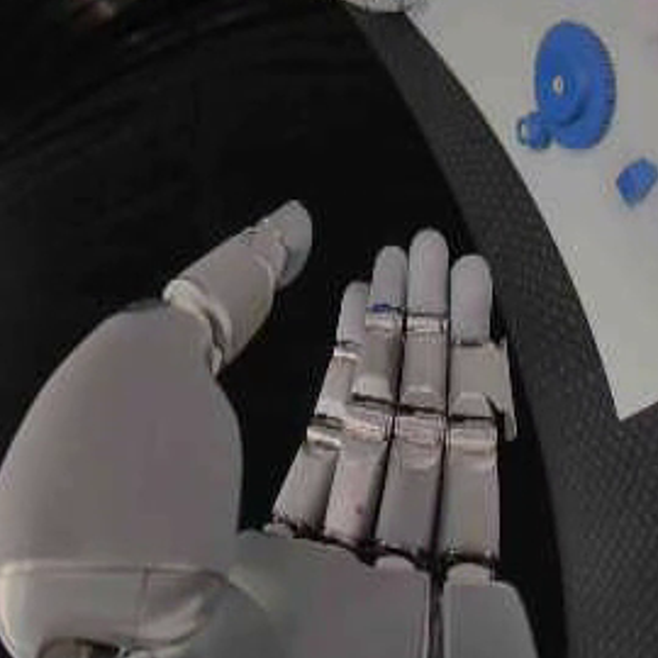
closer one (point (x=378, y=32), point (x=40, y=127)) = point (x=378, y=32)
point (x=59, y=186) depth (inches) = 32.8
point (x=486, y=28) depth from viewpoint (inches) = 8.8
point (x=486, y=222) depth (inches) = 12.5
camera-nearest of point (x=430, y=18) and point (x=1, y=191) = point (x=430, y=18)
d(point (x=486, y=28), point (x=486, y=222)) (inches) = 5.8
